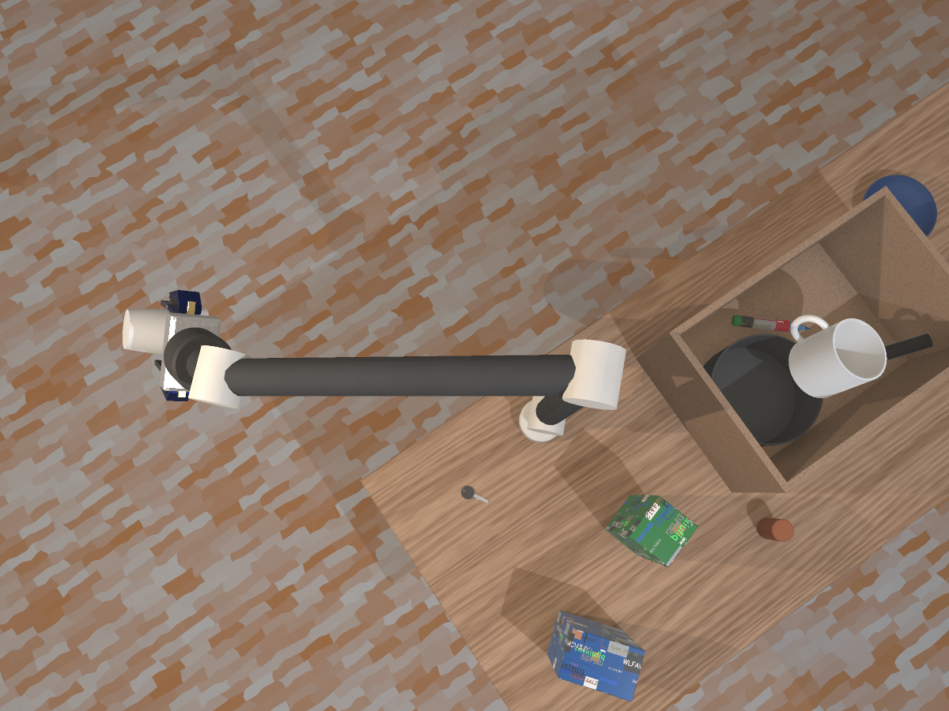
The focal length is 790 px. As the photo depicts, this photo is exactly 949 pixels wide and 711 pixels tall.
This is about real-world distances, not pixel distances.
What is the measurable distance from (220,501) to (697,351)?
1395 mm

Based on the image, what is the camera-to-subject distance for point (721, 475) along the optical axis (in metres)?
1.258

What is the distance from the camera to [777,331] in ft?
4.278

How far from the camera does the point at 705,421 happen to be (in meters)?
1.167

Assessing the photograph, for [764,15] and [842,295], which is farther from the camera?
[764,15]

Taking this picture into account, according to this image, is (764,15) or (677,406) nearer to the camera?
(677,406)

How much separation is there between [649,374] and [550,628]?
1.410 feet

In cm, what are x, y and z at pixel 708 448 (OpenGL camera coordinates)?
(36.5, -14.5, -123.1)

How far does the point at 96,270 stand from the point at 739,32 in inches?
78.69

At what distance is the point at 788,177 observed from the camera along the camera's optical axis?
2289mm

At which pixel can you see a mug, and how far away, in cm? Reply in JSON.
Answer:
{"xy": [823, 360], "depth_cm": 110.0}

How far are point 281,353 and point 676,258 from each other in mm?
1141

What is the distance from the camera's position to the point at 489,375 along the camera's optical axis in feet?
2.485

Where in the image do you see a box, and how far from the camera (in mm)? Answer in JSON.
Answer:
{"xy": [595, 656], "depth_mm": 1068}

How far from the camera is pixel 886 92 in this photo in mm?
2334

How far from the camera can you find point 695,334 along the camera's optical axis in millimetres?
1303

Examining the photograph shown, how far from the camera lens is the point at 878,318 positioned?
1.306m

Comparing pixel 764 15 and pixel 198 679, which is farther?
pixel 764 15

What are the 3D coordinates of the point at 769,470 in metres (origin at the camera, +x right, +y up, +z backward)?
(0.391, -0.153, -1.051)
